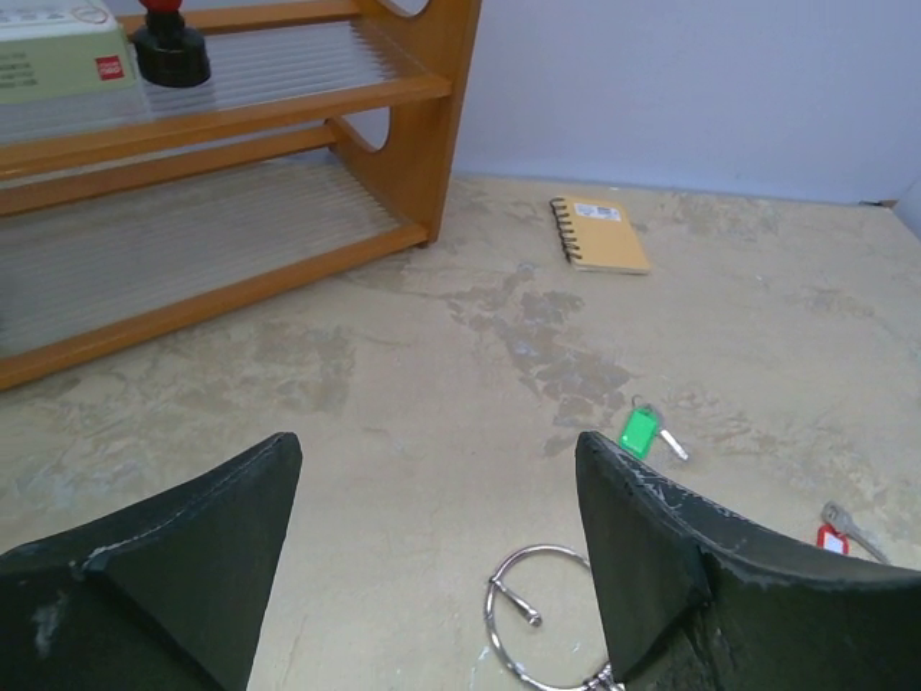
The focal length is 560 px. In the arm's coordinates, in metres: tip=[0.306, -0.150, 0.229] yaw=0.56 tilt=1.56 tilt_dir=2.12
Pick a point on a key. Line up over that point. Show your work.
Key: pixel (836, 517)
Going straight down, the gripper lands at: (381, 651)
Gap right in the image: about 0.329 m
Gap up in the image: about 0.099 m
Image right, in the arm's axes = (cos(yaw), sin(yaw)) = (cos(0.56), sin(0.56)) = (0.847, 0.531)
Image up, in the arm's axes = (-sin(yaw), cos(yaw)) = (-0.531, 0.847)
Move = gap right * image right + gap up * image up = 0.329 * (0.847, 0.531) + 0.099 * (-0.531, 0.847) = (0.226, 0.259) m
New position = tip + move = (0.306, -0.150) + (0.226, 0.259) = (0.532, 0.109) m
Distance to move = sqrt(0.226^2 + 0.259^2) = 0.344 m
Lined up before moving (within 0.02 m)? 0.344 >= 0.02, so no
